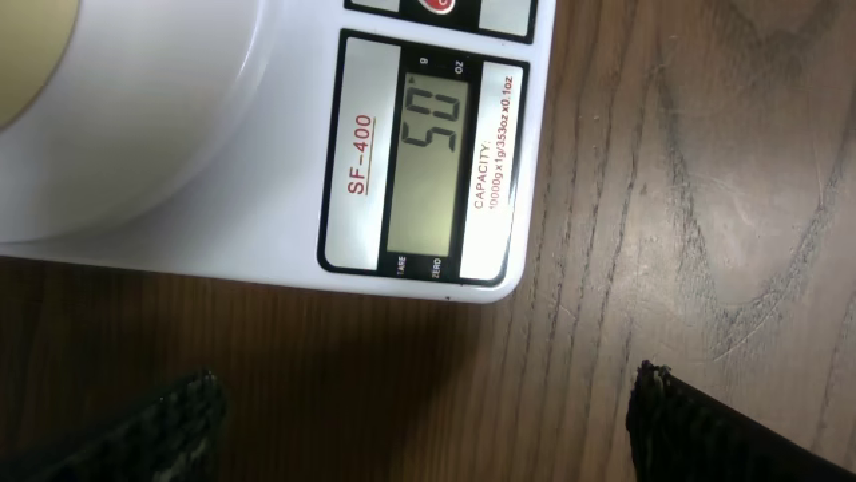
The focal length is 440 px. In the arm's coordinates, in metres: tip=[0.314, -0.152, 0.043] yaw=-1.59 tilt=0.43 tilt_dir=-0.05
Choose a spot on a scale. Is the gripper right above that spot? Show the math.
Scale: pixel (284, 142)
Going straight down, the gripper lands at: (425, 337)
Offset right in the picture ≈ -0.040 m
Offset up in the picture ≈ 0.061 m
Picture right, in the arm's axes = (cos(yaw), sin(yaw)) = (cos(-1.59), sin(-1.59)) = (-0.019, -1.000)
Picture up, in the arm's axes = (-sin(yaw), cos(yaw)) = (1.000, -0.019)
Move = offset right × picture right + offset up × picture up = -0.040 × (-0.019, -1.000) + 0.061 × (1.000, -0.019) = (0.062, 0.039) m
Target = tip + move = (0.314, -0.152) + (0.062, 0.039) = (0.376, -0.113) m
Distance to move = √(0.062² + 0.039²) = 0.073 m
Lined up (within 0.02 m)? 0.073 ≥ 0.02, so no
